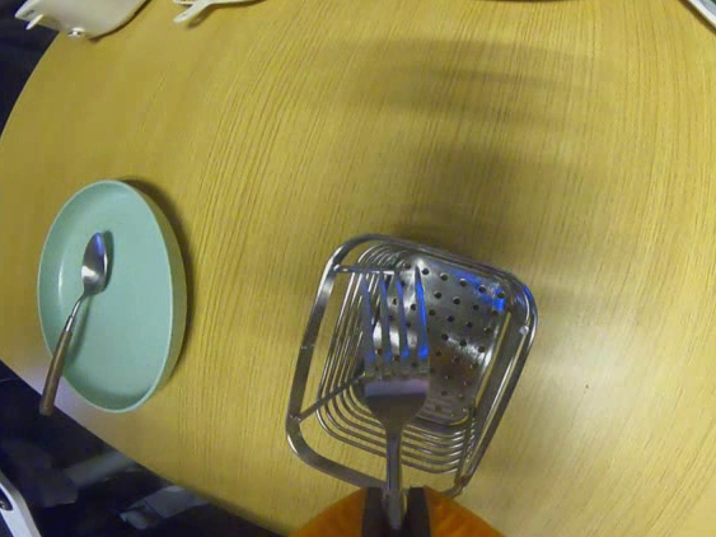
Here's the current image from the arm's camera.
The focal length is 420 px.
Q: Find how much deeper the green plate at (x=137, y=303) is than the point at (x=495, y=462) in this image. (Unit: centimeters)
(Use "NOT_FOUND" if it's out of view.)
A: About 9.2 centimeters further away.
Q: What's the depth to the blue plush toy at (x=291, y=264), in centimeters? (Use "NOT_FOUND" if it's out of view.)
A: NOT_FOUND
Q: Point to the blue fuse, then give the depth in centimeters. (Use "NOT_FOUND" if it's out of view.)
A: NOT_FOUND
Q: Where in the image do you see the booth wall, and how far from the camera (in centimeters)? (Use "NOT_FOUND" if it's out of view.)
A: NOT_FOUND
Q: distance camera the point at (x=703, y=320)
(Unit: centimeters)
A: That's 17.9 centimeters.
